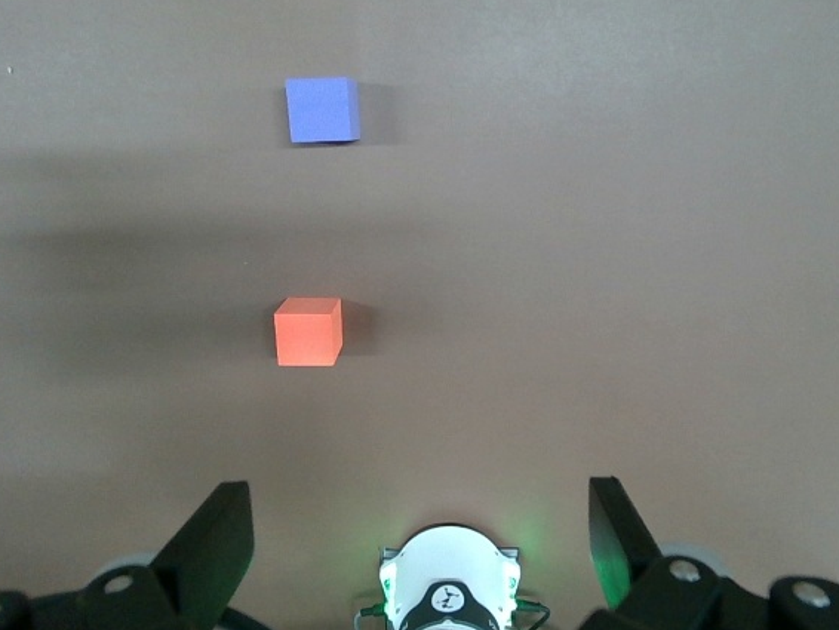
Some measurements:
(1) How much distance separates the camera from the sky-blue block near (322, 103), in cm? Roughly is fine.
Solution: It's about 56 cm away.
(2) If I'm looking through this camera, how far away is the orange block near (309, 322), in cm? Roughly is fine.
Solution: Around 62 cm.
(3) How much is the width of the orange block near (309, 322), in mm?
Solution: I'd say 70 mm.
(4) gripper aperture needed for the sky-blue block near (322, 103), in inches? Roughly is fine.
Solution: 3 in or so.
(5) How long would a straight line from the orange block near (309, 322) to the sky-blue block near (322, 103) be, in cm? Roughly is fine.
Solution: Approximately 23 cm.
